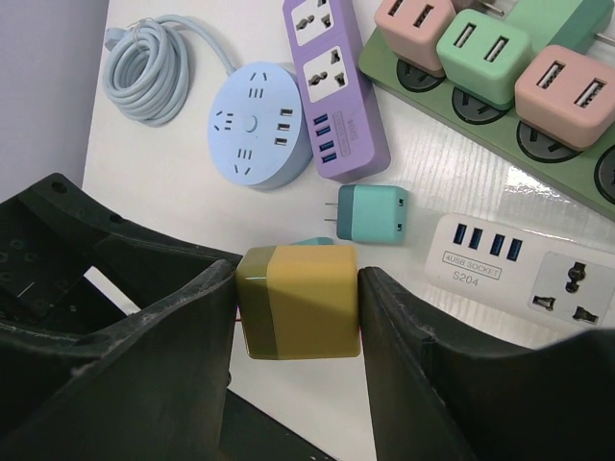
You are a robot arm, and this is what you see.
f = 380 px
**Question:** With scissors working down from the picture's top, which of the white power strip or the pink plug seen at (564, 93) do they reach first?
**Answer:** the pink plug

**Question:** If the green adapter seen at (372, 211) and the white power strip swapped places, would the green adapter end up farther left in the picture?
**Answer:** no

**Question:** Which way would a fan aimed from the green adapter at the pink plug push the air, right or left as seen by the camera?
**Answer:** right

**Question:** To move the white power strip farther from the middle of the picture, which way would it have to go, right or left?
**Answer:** right

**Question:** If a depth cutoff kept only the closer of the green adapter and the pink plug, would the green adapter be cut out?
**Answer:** yes

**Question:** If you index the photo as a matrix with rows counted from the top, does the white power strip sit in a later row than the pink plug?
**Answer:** yes

